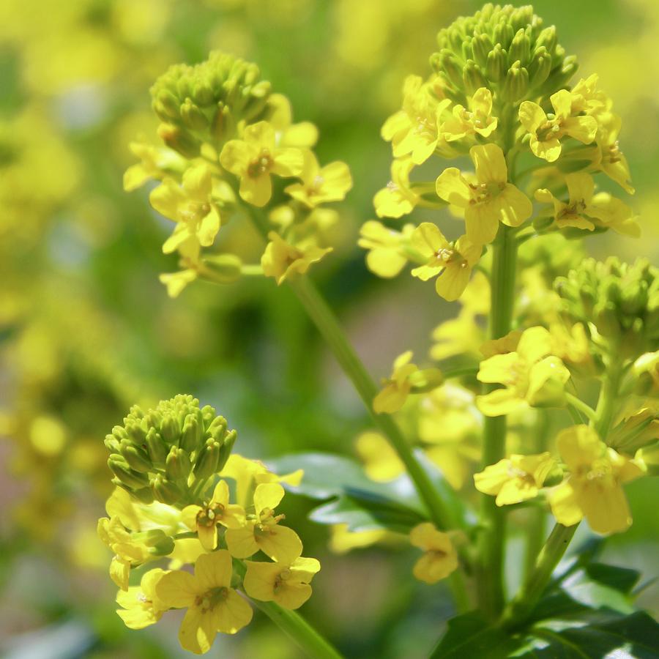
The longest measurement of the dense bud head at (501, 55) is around 1.8 cm.
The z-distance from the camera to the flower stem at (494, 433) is 19.5 cm.
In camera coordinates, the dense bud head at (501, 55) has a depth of 18.3 cm.
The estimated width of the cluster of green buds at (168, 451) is 1.6 cm.
